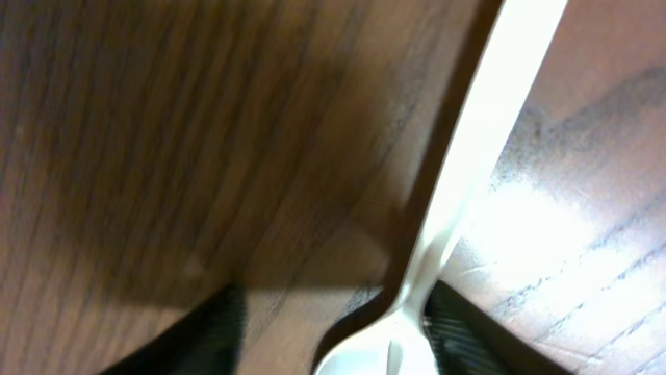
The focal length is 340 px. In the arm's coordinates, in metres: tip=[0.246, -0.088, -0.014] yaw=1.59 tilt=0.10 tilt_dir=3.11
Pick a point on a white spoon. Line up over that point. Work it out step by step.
White spoon: pixel (457, 198)
Going straight down, the gripper lands at: (329, 303)
Gap right in the picture ≈ 0.032 m
Gap up in the picture ≈ 0.034 m
Picture right, in the arm's axes = (cos(yaw), sin(yaw)) = (cos(1.59), sin(1.59)) = (-0.019, 1.000)
Picture up, in the arm's axes = (-sin(yaw), cos(yaw)) = (-1.000, -0.019)
Move = gap right * picture right + gap up * picture up = 0.032 * (-0.019, 1.000) + 0.034 * (-1.000, -0.019) = (-0.035, 0.031) m
Goal = tip + move = (0.246, -0.088) + (-0.035, 0.031) = (0.211, -0.057) m
Length of the move = sqrt((-0.035)^2 + 0.031^2) = 0.047 m
Lined up before the move (within 0.02 m)? 0.047 >= 0.02, so no
